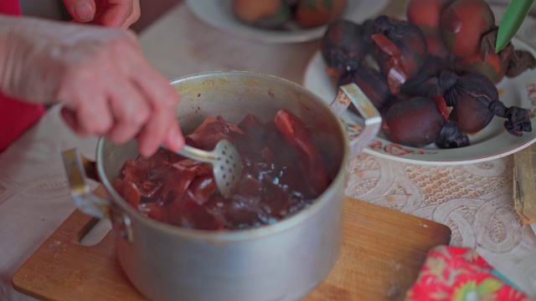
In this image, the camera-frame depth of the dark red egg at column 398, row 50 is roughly 36.3 in.
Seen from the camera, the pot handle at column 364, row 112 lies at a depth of 27.9 in.
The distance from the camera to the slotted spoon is 28.2 in.
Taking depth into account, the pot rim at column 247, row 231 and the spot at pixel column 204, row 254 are 1.5 in apart.
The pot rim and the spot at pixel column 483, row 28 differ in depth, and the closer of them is the pot rim.
